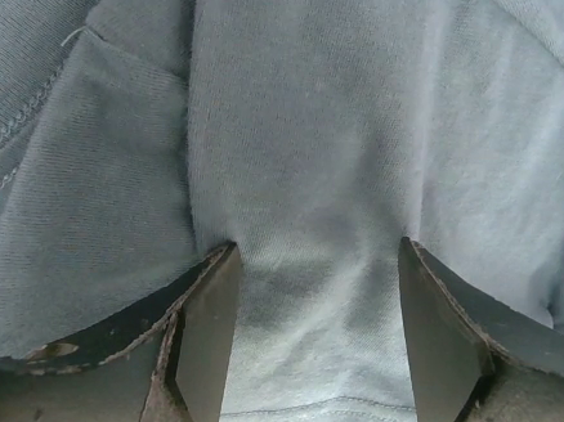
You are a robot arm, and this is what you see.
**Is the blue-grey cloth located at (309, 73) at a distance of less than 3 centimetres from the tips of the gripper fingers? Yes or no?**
no

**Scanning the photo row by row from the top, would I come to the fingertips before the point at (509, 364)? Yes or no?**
yes

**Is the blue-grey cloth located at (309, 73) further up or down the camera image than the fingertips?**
up

